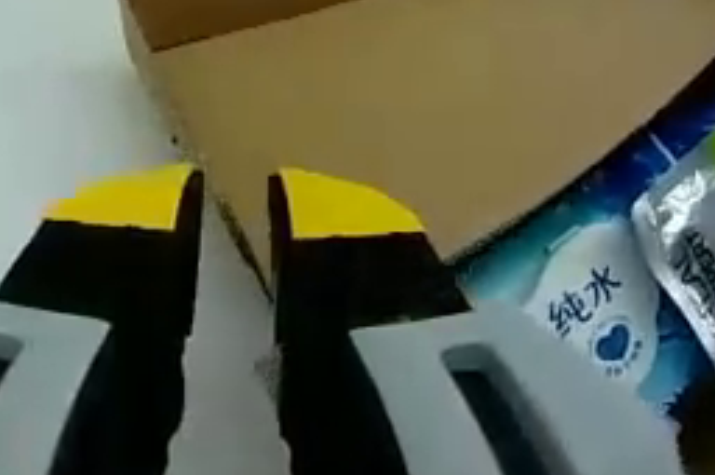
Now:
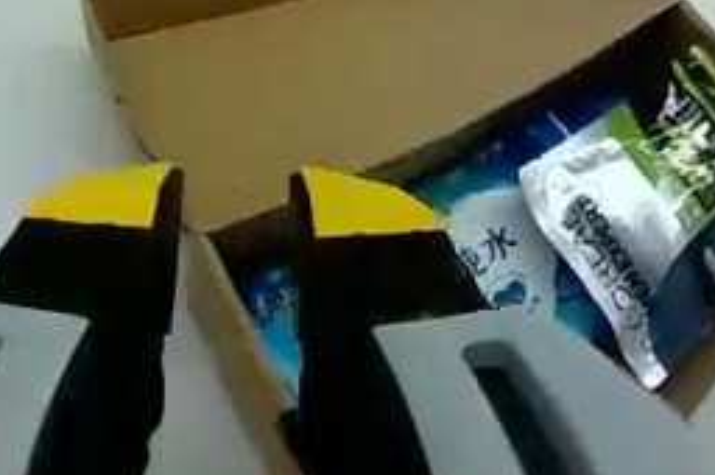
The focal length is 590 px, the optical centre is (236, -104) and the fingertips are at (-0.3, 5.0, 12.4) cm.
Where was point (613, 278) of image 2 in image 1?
out of view
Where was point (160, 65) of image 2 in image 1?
[216, 76]
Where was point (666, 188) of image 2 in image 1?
out of view
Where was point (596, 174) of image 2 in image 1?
[700, 203]
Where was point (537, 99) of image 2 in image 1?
[640, 121]
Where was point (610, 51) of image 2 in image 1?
[711, 65]
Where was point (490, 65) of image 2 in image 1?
[576, 73]
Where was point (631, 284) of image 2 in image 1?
out of view
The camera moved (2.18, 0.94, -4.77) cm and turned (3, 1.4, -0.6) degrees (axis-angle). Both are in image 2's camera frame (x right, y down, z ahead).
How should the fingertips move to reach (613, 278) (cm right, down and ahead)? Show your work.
Same point in image 1: out of view, so can't triangulate
Estimated depth ≈ 16.1 cm
Right of the camera ≈ 14.9 cm
Down from the camera ≈ 15.1 cm
Offset = (right, down, depth) − fingertips = (14.9, 15.1, 16.1) − (-0.3, 5.0, 12.4) = (15.2, 10.1, 3.7) cm
Would closing now pinch that exact spot? no
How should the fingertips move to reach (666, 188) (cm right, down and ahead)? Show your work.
Same point in image 1: out of view, so can't triangulate
Estimated depth ≈ 18.6 cm
Right of the camera ≈ 19.1 cm
Down from the camera ≈ 13.0 cm
Offset = (right, down, depth) − fingertips = (19.1, 13.0, 18.6) − (-0.3, 5.0, 12.4) = (19.4, 8.0, 6.2) cm
Would closing now pinch that exact spot? no
